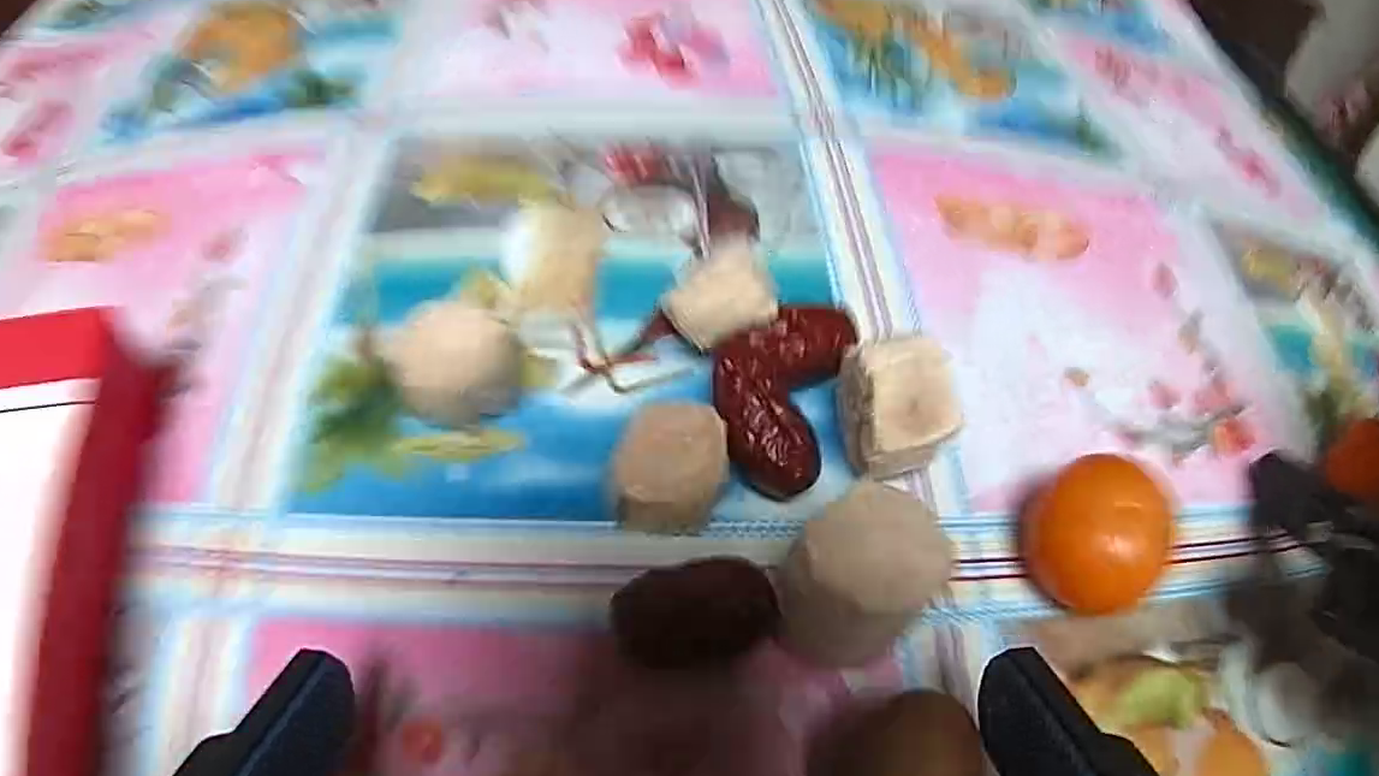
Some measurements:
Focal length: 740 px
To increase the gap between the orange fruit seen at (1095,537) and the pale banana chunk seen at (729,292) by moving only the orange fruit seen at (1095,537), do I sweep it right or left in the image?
right
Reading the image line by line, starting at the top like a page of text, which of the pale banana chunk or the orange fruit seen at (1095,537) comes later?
the orange fruit
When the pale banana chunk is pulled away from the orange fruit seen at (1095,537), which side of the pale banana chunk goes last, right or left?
right
